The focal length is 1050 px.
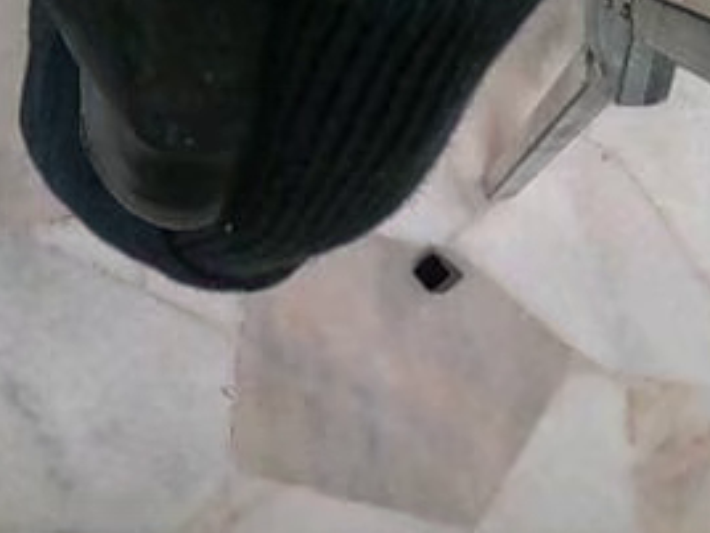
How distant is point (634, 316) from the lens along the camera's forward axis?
2.828 ft

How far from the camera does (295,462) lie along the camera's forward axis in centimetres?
91.0

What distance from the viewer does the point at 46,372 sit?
33.71 inches

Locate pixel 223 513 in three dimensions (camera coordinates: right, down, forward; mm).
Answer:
(-115, 216, 930)

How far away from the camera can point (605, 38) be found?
0.432m

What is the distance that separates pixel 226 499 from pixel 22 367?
212mm

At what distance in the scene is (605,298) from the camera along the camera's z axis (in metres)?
0.853

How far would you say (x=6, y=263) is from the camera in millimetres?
810

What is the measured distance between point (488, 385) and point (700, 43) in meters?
0.562

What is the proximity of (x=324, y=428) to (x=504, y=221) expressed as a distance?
0.753 feet

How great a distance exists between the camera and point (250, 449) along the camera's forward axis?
0.900 m

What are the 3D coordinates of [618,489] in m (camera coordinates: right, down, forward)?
(0.222, 0.189, 0.939)

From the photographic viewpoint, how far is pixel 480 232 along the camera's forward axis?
32.29 inches

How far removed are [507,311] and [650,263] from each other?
0.363ft

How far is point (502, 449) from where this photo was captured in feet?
2.994

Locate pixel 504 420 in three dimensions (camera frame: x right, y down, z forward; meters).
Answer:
(0.121, 0.126, 0.900)
